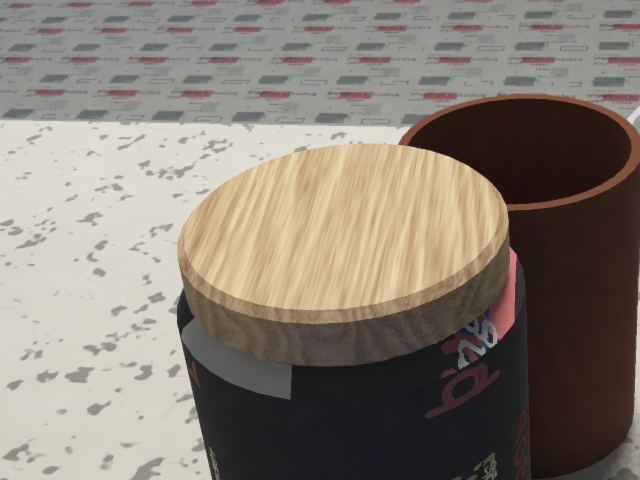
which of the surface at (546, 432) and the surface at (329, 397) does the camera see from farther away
surface at (546, 432)

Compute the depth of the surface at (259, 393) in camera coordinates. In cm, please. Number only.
25.1

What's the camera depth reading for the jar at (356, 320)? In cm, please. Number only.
23.9

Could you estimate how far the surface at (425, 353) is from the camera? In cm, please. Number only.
24.9

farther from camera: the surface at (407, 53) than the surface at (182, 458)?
yep

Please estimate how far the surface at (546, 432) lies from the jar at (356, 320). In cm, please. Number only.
12.4

